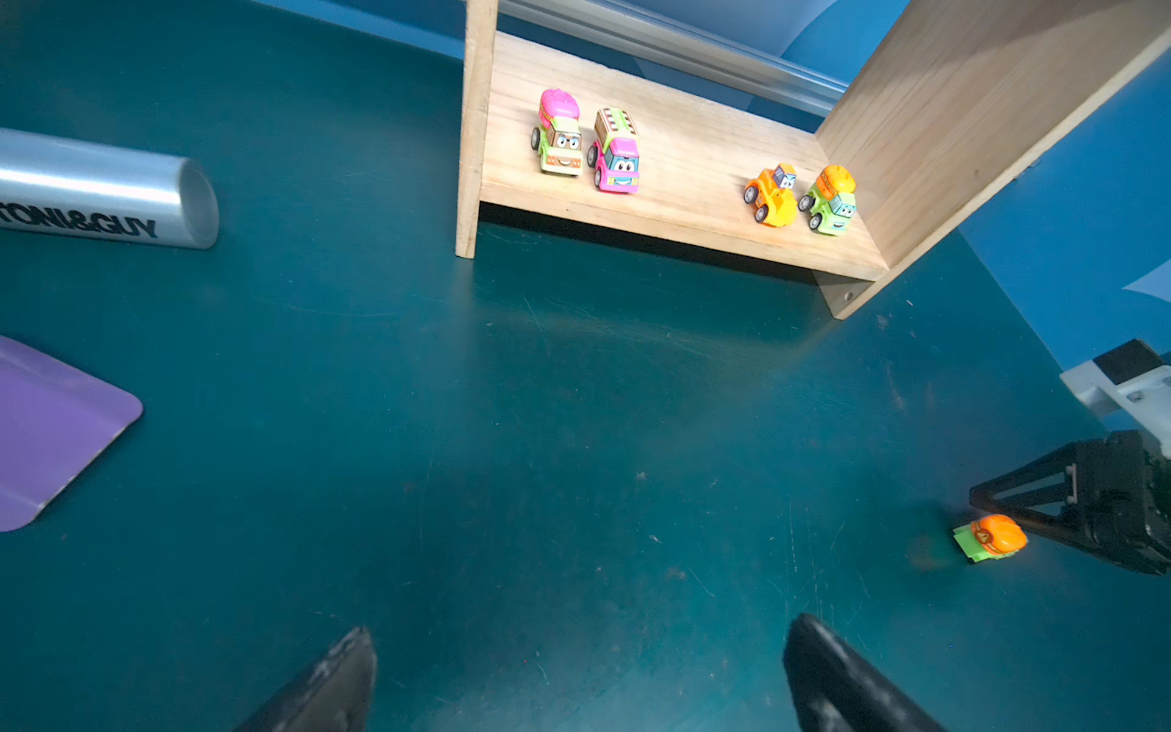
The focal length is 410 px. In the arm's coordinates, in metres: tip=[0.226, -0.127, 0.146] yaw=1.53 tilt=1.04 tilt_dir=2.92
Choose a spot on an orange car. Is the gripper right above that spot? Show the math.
Orange car: at (770, 189)
Going straight down, the gripper lands at: (491, 657)
Error right in the picture ≈ 0.185 m
Error up in the picture ≈ 0.307 m
Picture right, in the arm's axes = (cos(yaw), sin(yaw)) = (cos(1.53), sin(1.53)) = (0.041, 0.999)
Picture up, in the arm's axes = (-sin(yaw), cos(yaw)) = (-0.999, 0.041)
Move = error right * picture right + error up * picture up = 0.185 * (0.041, 0.999) + 0.307 * (-0.999, 0.041) = (-0.299, 0.197) m
Goal = tip + move = (0.226, -0.127) + (-0.299, 0.197) = (-0.073, 0.070) m
Distance to move = sqrt((-0.299)^2 + 0.197^2) = 0.358 m
Lined up (within 0.02 m)? 0.358 >= 0.02, so no
